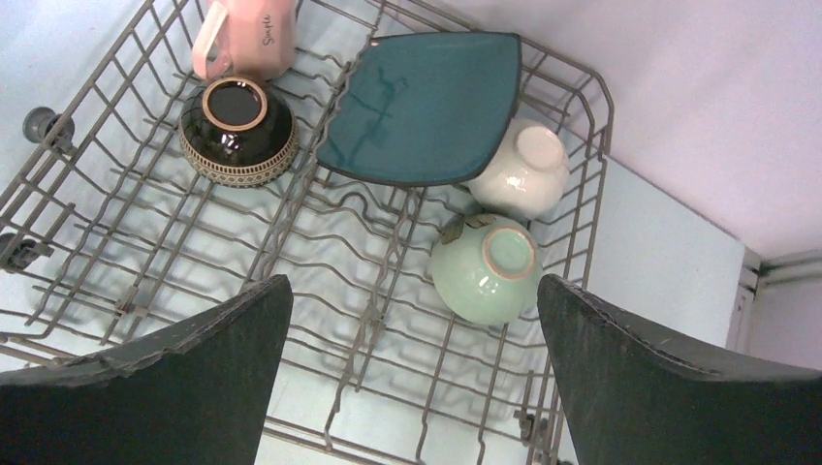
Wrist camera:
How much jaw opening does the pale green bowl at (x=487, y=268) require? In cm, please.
roughly 10.5 centimetres
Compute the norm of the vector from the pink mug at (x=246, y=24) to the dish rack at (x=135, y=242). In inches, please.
roughly 8.8 inches
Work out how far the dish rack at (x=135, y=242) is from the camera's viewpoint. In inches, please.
roughly 14.9 inches
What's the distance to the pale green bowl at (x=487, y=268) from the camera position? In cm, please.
roughly 38.6 centimetres
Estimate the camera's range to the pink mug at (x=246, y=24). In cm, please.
roughly 37.7 centimetres
